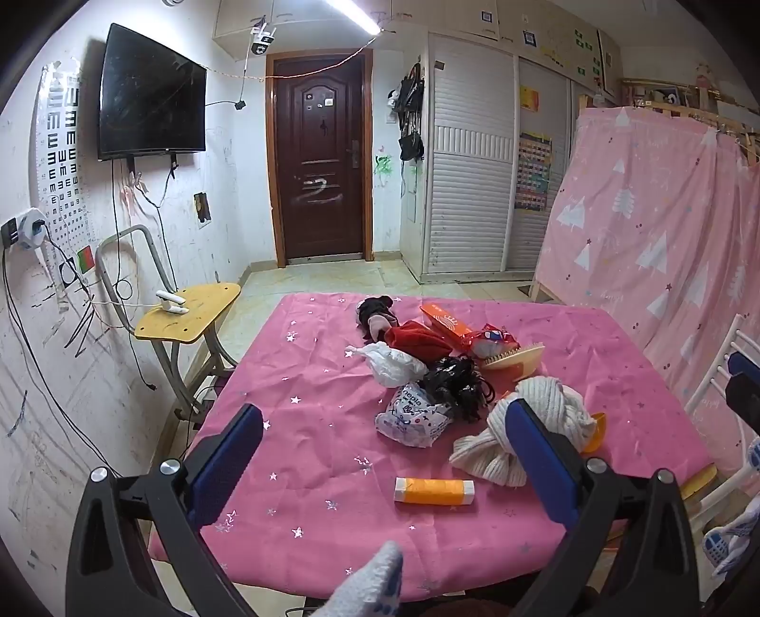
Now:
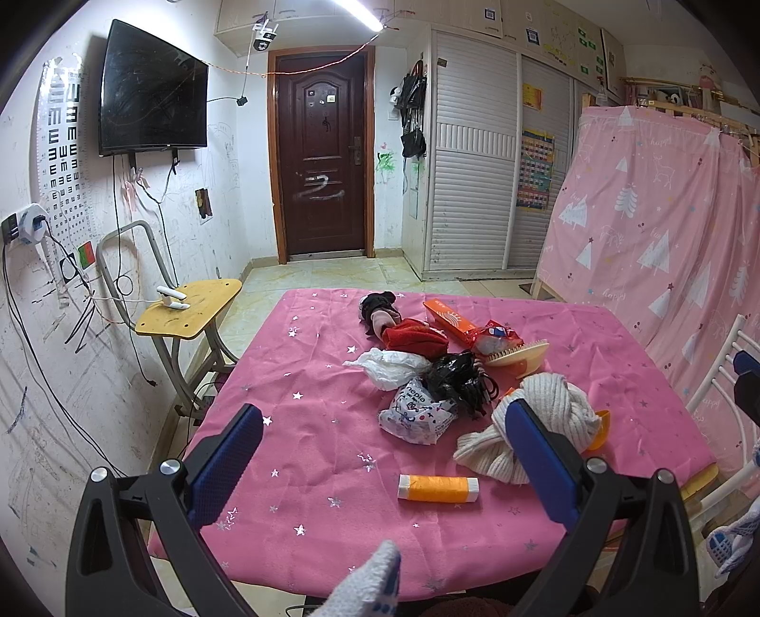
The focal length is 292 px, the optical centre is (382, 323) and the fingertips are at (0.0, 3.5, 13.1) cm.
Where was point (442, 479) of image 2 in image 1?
[438, 481]
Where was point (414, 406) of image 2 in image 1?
[410, 409]
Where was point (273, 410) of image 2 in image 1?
[271, 415]
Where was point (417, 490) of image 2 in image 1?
[413, 493]
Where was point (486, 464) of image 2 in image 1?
[481, 467]
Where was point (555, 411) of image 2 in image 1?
[549, 414]
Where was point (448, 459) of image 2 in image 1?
[443, 462]
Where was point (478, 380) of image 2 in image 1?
[476, 385]
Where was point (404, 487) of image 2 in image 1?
[401, 490]
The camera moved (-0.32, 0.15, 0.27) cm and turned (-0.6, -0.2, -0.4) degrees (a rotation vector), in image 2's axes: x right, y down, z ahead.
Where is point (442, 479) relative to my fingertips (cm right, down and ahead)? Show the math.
Match in image 1: (438, 481)
Lens distortion: too large to triangulate
Estimated depth ≈ 18.1 cm
Right of the camera ≈ 4.3 cm
Down from the camera ≈ 11.0 cm
Offset = (right, down, depth) - fingertips = (4.3, 11.0, 18.1) - (0.0, 3.5, 13.1) = (4.3, 7.5, 5.0) cm
Would closing now pinch that exact spot? no
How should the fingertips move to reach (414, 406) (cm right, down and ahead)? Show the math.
Match in image 1: (410, 409)
Lens distortion: small
Without the rotation = (410, 409) rotated by (0.6, 0.2, 0.4) degrees = (410, 406)
Parallax in x = 410 - 414 = -4 px, too small to triangulate
Estimated depth ≈ 23.1 cm
Right of the camera ≈ 2.7 cm
Down from the camera ≈ 6.8 cm
Offset = (right, down, depth) - fingertips = (2.7, 6.8, 23.1) - (0.0, 3.5, 13.1) = (2.7, 3.3, 10.0) cm
Would closing now pinch that exact spot? no
